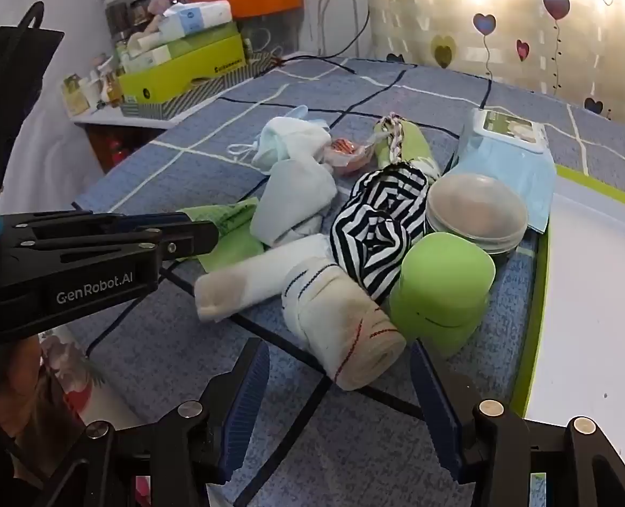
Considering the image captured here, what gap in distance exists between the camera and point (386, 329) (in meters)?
0.164

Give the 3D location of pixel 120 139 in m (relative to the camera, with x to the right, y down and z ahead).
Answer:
(-0.670, -0.391, 0.954)

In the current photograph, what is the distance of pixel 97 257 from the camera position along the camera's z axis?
0.097 metres

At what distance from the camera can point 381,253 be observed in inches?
8.10

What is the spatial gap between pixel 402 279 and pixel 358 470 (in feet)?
0.344

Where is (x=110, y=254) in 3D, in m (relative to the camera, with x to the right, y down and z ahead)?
(-0.073, 0.000, 0.103)

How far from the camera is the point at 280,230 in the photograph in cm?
24.7

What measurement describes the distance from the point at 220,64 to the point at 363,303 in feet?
2.323

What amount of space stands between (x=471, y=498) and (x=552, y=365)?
3.96 inches

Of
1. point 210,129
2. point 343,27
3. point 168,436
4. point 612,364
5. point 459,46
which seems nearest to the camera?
point 168,436

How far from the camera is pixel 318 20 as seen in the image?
0.737m

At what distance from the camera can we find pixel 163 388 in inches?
7.38

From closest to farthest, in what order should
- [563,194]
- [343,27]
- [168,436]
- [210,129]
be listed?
1. [168,436]
2. [563,194]
3. [210,129]
4. [343,27]

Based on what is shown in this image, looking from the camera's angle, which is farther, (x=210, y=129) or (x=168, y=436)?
(x=210, y=129)

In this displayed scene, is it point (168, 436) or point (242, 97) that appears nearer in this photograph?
point (168, 436)

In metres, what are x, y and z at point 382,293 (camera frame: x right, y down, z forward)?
(0.045, 0.026, 0.211)

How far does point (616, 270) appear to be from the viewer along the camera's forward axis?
7.83 inches

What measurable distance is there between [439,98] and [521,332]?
1.348 feet

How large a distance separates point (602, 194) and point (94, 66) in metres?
1.331

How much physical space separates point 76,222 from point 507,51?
2.429 ft

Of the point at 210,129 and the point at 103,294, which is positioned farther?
the point at 210,129

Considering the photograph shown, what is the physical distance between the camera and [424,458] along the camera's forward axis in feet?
0.474

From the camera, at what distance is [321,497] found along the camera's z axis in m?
0.136
